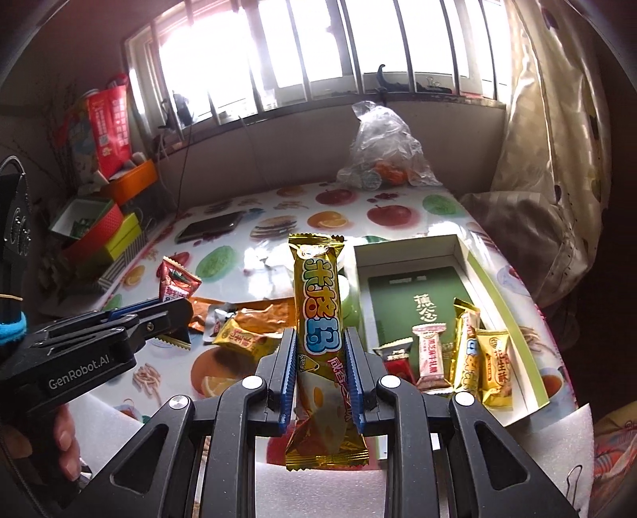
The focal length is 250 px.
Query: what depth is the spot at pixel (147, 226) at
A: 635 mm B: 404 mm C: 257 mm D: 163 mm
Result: A
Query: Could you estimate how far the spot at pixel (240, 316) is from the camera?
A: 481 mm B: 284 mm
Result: B
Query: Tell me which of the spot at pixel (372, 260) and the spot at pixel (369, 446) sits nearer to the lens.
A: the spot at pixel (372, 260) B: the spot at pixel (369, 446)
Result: B
